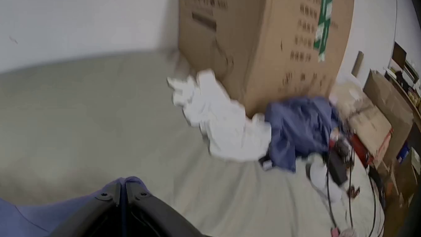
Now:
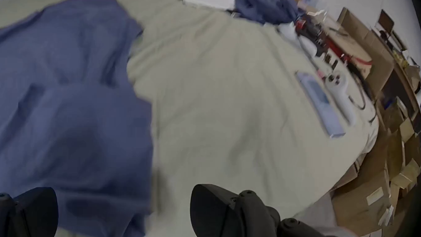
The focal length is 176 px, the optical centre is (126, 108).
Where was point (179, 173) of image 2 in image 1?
out of view
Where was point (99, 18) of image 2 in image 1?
hidden
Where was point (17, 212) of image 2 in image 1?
on the gripper
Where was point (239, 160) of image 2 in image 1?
out of view
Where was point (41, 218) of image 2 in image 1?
on the gripper
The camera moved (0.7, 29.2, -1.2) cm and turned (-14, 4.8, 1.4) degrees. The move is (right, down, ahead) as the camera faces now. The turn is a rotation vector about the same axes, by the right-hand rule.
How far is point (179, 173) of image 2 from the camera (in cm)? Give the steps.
In image 1: out of view, so can't triangulate
Estimated depth: about 15.3 cm
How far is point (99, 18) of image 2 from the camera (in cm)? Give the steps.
In image 1: hidden, so can't triangulate
Estimated depth: about 33.9 cm
